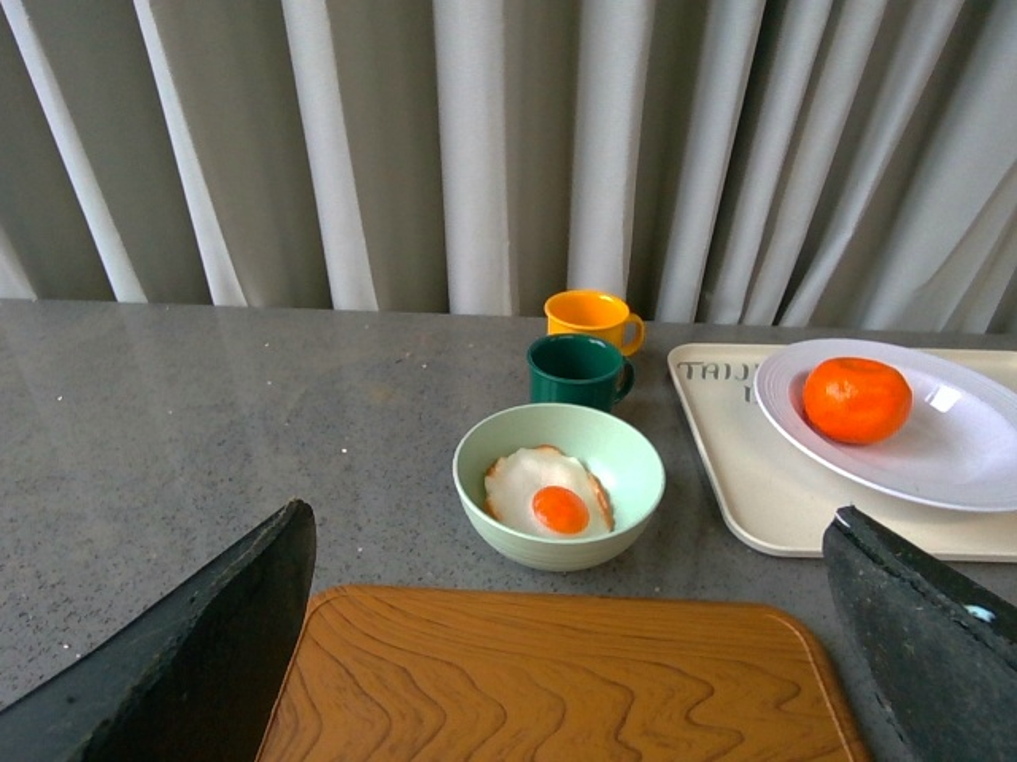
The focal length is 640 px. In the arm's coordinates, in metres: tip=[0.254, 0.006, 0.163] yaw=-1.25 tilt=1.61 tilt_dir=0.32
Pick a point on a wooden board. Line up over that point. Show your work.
Wooden board: pixel (404, 673)
Spot straight below the gripper: below the image
Gap right in the image ≈ -0.055 m
Gap up in the image ≈ 0.137 m
Image right, in the arm's axes = (cos(yaw), sin(yaw)) = (cos(-1.25), sin(-1.25)) = (0.315, -0.949)
Image up, in the arm's axes = (-sin(yaw), cos(yaw)) = (0.949, 0.315)
Move = gap right * image right + gap up * image up = -0.055 * (0.315, -0.949) + 0.137 * (0.949, 0.315) = (0.113, 0.095) m
Target = tip + move = (0.254, 0.006) + (0.113, 0.095) = (0.367, 0.101) m
Distance to move = sqrt(0.113^2 + 0.095^2) = 0.148 m
Lined up to begin with (within 0.02 m)? 0.148 >= 0.02, so no
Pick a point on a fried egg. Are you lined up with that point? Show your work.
Fried egg: pixel (542, 492)
Spot straight below the gripper: below the image
Gap right in the image ≈ 0.020 m
Gap up in the image ≈ 0.256 m
Image right, in the arm's axes = (cos(yaw), sin(yaw)) = (cos(-1.25), sin(-1.25)) = (0.315, -0.949)
Image up, in the arm's axes = (-sin(yaw), cos(yaw)) = (0.949, 0.315)
Move = gap right * image right + gap up * image up = 0.020 * (0.315, -0.949) + 0.256 * (0.949, 0.315) = (0.249, 0.062) m
Target = tip + move = (0.254, 0.006) + (0.249, 0.062) = (0.503, 0.068) m
Distance to move = sqrt(0.249^2 + 0.062^2) = 0.257 m
Lined up (within 0.02 m)? 0.257 >= 0.02, so no
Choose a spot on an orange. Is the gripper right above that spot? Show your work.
Orange: pixel (855, 397)
Spot straight below the gripper: below the image
Gap right in the image ≈ 0.256 m
Gap up in the image ≈ 0.334 m
Image right, in the arm's axes = (cos(yaw), sin(yaw)) = (cos(-1.25), sin(-1.25)) = (0.315, -0.949)
Image up, in the arm's axes = (-sin(yaw), cos(yaw)) = (0.949, 0.315)
Move = gap right * image right + gap up * image up = 0.256 * (0.315, -0.949) + 0.334 * (0.949, 0.315) = (0.398, -0.138) m
Target = tip + move = (0.254, 0.006) + (0.398, -0.138) = (0.652, -0.132) m
Distance to move = sqrt(0.398^2 + (-0.138)^2) = 0.421 m
Lined up (within 0.02 m)? 0.421 >= 0.02, so no
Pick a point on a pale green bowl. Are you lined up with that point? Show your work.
Pale green bowl: pixel (623, 459)
Spot straight below the gripper: below the image
Gap right in the image ≈ 0.076 m
Gap up in the image ≈ 0.279 m
Image right, in the arm's axes = (cos(yaw), sin(yaw)) = (cos(-1.25), sin(-1.25)) = (0.315, -0.949)
Image up, in the arm's axes = (-sin(yaw), cos(yaw)) = (0.949, 0.315)
Move = gap right * image right + gap up * image up = 0.076 * (0.315, -0.949) + 0.279 * (0.949, 0.315) = (0.289, 0.016) m
Target = tip + move = (0.254, 0.006) + (0.289, 0.016) = (0.543, 0.022) m
Distance to move = sqrt(0.289^2 + 0.016^2) = 0.289 m
Lined up (within 0.02 m)? 0.289 >= 0.02, so no
